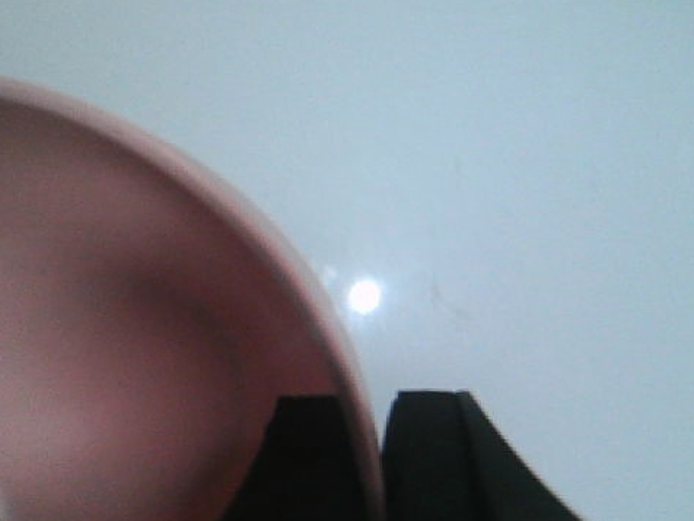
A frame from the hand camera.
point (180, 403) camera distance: 6 inches
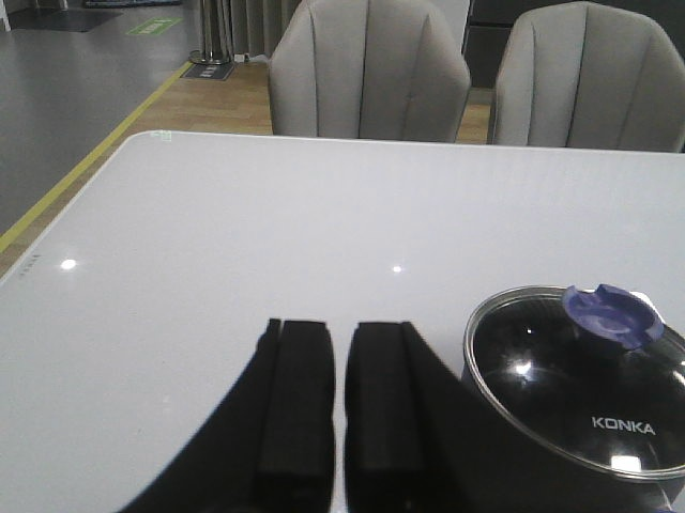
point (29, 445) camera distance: 16 inches
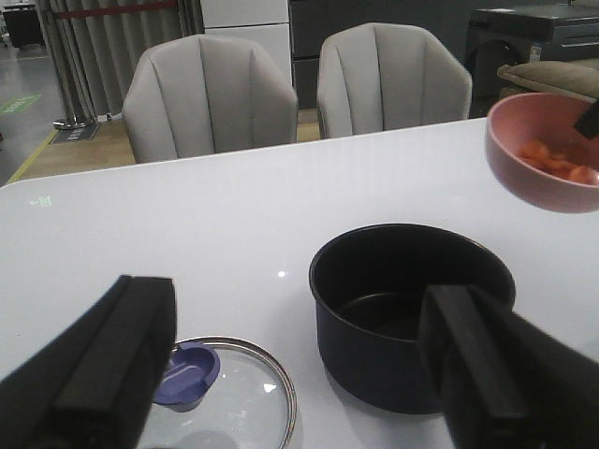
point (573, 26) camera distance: 73 inches
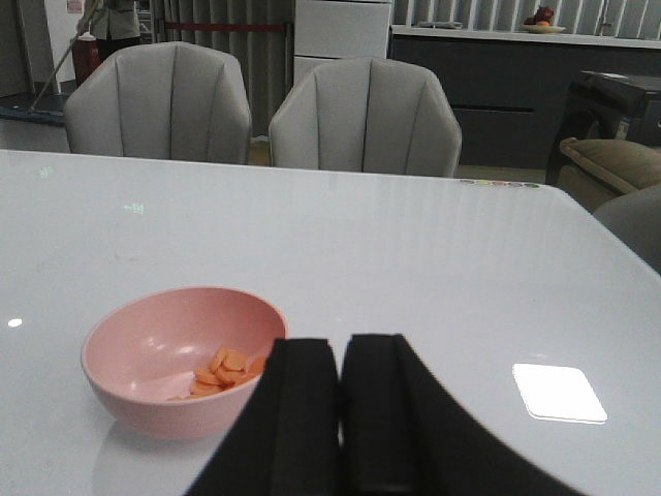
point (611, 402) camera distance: 16 inches
